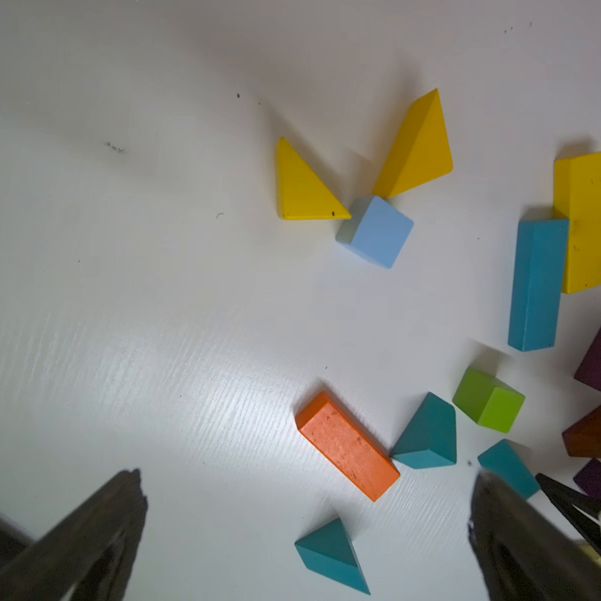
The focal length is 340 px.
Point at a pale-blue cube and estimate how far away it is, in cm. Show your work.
Location: (376, 232)
Edge pixels: (352, 217), (402, 245)
Apparent size = √((402 − 352)² + (245 − 217)²) = 57 px
Real size ≈ 3.3 cm
Depth = focal length × real size / apparent size = 340 × 3.3 / 57 = 19.7 cm
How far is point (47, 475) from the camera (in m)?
0.21
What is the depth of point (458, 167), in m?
0.22
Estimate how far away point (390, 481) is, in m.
0.25
